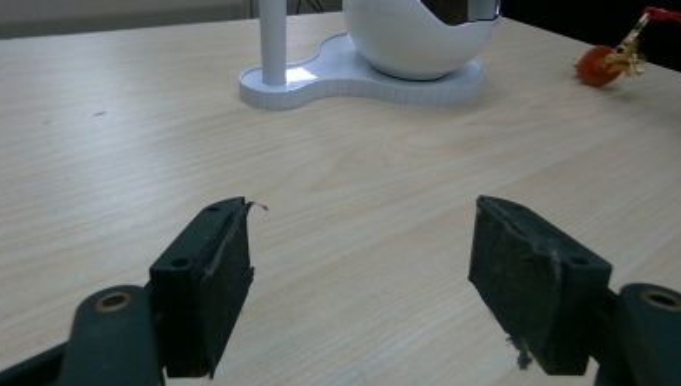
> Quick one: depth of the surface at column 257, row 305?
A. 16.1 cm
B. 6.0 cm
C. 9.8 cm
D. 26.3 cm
A
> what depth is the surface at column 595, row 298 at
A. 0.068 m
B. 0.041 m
A
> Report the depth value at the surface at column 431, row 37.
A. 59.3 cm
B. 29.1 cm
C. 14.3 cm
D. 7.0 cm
B
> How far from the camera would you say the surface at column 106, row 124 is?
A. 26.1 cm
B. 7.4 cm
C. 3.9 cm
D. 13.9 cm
A
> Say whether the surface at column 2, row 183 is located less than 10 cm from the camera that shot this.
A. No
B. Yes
A
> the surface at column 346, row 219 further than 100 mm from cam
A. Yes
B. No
A
